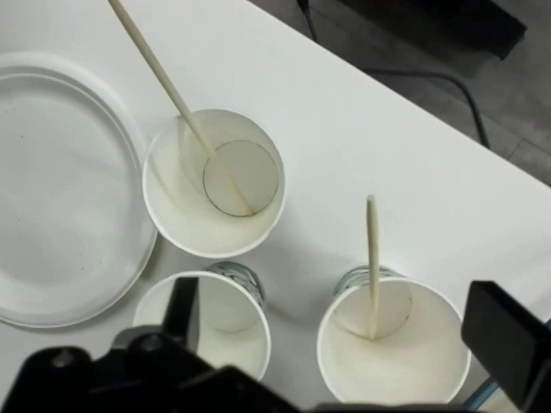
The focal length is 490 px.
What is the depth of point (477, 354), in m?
0.150
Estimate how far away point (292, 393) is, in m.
0.424
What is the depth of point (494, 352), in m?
0.140
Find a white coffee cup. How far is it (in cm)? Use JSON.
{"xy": [405, 368], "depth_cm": 33.3}
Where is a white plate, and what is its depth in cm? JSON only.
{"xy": [34, 226], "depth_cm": 43.1}
